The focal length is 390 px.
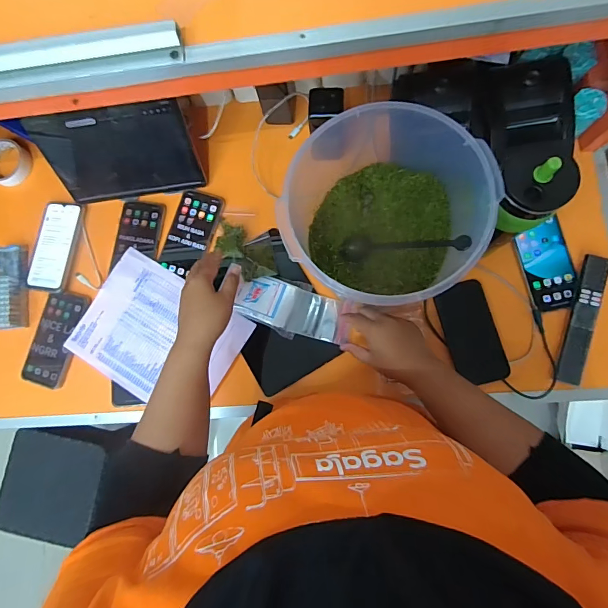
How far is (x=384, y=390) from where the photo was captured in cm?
63.6

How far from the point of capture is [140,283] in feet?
2.264

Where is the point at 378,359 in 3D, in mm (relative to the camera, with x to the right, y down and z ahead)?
(103, 77, 533)

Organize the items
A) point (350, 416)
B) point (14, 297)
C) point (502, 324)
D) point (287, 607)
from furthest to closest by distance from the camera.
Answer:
point (14, 297) → point (502, 324) → point (350, 416) → point (287, 607)

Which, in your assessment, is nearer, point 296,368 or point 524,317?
point 524,317

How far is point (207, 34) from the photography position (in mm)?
419

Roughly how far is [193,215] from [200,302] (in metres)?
0.268

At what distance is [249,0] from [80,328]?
1.868ft

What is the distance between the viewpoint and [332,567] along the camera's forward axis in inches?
8.80

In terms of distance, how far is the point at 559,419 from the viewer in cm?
122.6

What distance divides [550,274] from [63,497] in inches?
53.01

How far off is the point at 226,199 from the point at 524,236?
20.40 inches

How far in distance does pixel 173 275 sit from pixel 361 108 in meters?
0.412

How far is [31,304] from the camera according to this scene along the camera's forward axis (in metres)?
0.720

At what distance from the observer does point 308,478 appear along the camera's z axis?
11.12 inches

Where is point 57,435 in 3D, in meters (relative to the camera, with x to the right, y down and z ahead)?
(-0.694, 0.373, 1.077)

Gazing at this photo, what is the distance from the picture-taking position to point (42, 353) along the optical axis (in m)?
0.686

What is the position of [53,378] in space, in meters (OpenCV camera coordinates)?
(-0.448, 0.135, 0.686)

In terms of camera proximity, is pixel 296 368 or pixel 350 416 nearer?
pixel 350 416

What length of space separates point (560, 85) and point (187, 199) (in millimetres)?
621

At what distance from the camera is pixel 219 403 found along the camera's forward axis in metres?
0.640

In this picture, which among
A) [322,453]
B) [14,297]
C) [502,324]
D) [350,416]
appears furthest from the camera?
[14,297]

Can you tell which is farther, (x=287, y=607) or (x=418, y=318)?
(x=418, y=318)
